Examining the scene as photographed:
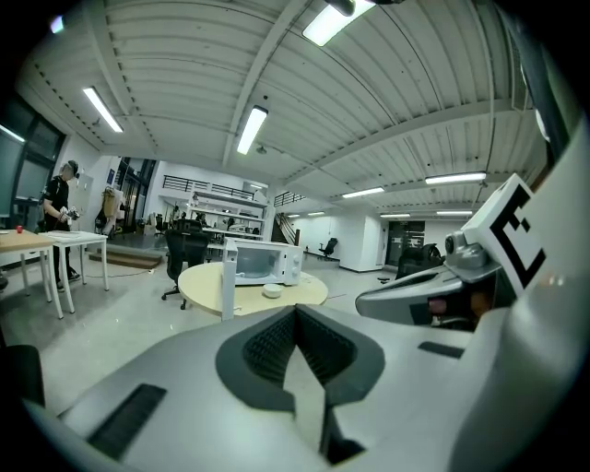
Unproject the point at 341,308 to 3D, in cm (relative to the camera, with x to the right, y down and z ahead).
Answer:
(85.1, 130.2, 230.2)

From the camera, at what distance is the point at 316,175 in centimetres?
381.9

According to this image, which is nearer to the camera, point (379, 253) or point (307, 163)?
point (307, 163)

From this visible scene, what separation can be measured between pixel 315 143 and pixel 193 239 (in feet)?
8.749

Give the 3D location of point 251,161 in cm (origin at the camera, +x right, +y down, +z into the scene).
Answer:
(-116.3, -201.8, 339.1)

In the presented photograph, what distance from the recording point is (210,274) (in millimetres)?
846

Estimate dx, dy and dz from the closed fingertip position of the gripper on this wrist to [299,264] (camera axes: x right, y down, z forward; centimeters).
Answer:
(2.1, 12.1, 76.7)

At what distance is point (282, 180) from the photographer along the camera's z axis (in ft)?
14.183

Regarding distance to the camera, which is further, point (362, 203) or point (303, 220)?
point (303, 220)

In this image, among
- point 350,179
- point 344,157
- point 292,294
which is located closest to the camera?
point 292,294

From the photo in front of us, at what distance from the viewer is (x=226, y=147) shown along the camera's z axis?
2449mm

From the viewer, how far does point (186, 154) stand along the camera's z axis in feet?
9.250

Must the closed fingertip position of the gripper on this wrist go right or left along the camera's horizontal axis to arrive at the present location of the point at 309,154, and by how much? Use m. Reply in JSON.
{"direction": "right", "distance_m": 0.322}

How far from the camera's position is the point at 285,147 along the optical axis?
8.903 ft

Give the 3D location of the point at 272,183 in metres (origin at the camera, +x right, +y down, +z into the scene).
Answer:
(-0.699, -1.671, 4.206)

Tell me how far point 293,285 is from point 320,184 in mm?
4232

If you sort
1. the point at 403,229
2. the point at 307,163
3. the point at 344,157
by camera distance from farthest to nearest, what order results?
the point at 403,229
the point at 307,163
the point at 344,157

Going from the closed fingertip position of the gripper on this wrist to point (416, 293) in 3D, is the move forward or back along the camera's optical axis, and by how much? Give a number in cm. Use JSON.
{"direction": "back", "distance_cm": 2.4}

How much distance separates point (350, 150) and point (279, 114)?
1429 millimetres

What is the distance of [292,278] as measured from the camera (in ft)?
2.843

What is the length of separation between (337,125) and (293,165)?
1.745 meters

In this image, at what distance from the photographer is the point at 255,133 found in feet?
5.881

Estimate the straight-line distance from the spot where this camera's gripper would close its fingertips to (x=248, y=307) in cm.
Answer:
53.5

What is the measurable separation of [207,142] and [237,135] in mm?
1019

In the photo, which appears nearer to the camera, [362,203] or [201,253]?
[201,253]

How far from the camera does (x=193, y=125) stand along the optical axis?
1.880m

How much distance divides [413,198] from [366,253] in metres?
2.775
